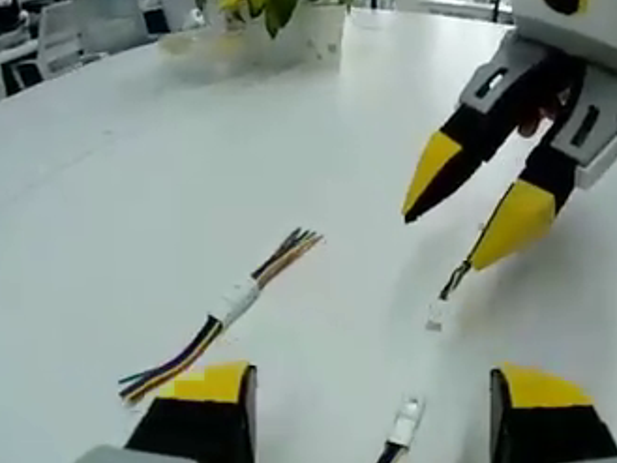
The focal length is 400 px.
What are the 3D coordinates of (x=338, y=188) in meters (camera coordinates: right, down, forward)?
(0.024, -0.035, 0.317)

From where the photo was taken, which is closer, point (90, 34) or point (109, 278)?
point (109, 278)

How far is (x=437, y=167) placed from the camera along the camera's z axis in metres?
0.192

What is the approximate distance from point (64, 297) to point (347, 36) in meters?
0.964

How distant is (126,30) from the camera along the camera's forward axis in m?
2.149

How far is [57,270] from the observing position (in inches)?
9.65

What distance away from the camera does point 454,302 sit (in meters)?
0.209

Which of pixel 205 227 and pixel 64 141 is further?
pixel 64 141

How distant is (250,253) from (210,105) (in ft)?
1.072

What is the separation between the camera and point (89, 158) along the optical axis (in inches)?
15.60

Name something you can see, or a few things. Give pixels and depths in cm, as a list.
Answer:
- white JST connector (404, 422): 15.3 cm
- round white table (66, 209): 31.0 cm

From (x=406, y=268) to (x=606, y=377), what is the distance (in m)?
0.135

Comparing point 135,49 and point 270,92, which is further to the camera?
point 135,49

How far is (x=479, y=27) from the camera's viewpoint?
122.3 cm

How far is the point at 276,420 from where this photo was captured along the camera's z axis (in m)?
0.161

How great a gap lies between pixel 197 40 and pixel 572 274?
660 millimetres

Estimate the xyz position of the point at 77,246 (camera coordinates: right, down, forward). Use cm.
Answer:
(-17.8, 1.6, 26.7)

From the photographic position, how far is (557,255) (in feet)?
0.750
